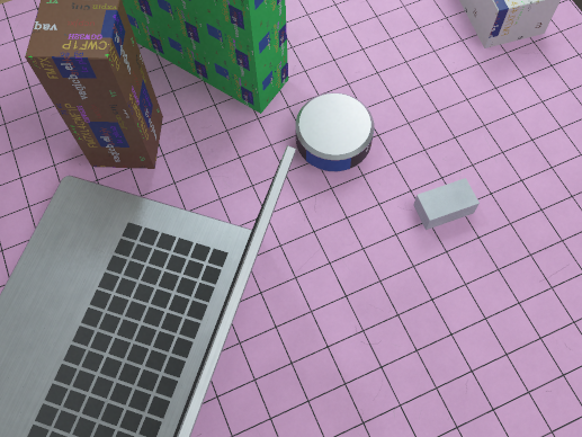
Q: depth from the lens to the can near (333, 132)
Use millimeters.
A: Roughly 706mm.
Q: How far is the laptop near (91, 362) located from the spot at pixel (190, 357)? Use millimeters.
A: It's about 93mm.
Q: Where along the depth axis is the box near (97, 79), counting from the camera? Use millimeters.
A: It's roughly 579mm from the lens.
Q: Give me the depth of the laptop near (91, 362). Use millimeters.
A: Its depth is about 636mm.
